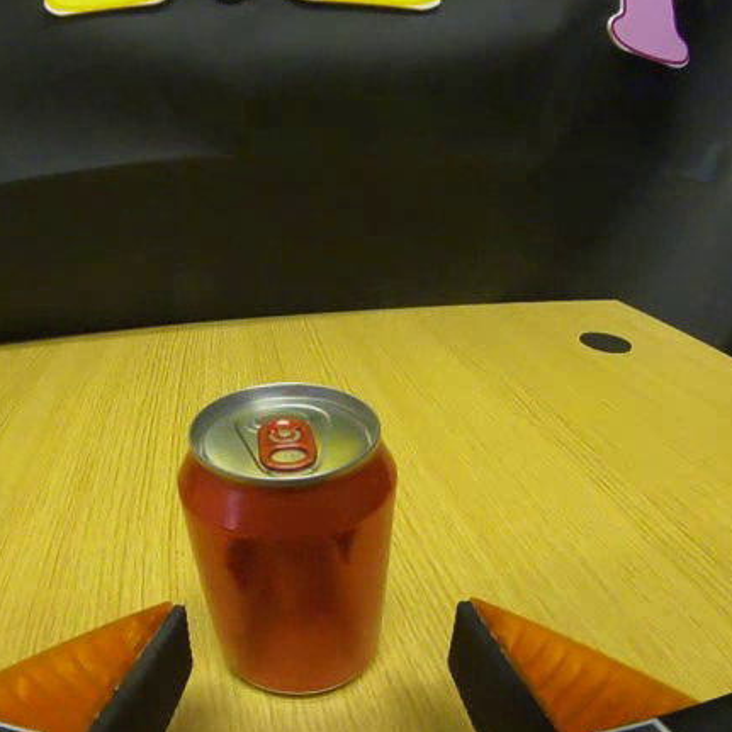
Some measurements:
Any idea how wide the pop can is?
5 cm
Camera distance of the table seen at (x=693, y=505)?
25 cm
How long would a straight line from the pop can seen at (x=286, y=540) to the table be?
24 cm
